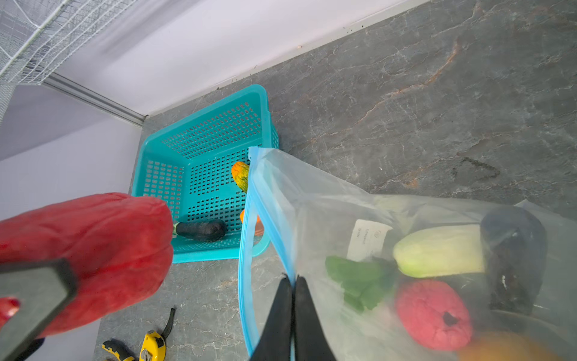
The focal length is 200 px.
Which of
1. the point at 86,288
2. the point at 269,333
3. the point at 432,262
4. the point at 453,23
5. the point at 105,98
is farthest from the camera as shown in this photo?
the point at 105,98

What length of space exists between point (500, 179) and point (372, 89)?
22.0cm

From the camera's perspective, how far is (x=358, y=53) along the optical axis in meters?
0.398

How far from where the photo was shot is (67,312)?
0.091 m

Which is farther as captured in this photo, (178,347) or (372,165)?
(178,347)

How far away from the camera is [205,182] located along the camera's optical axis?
499 mm

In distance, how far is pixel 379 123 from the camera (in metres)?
0.345

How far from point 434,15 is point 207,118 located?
0.449 metres

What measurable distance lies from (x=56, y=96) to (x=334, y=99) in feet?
2.577

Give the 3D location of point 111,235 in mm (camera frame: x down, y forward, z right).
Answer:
(30, 103, -92)

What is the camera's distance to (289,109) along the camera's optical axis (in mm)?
439

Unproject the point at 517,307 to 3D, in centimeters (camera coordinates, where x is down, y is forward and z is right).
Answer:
(13.4, 21.4, 23.9)

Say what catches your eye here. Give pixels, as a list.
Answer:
- green leaf [358, 277]

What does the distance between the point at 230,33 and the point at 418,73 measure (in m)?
0.404

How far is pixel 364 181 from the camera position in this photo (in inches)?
13.05

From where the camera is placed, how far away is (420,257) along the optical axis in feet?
0.846

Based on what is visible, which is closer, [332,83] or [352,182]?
[352,182]

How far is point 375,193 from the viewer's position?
0.320 m
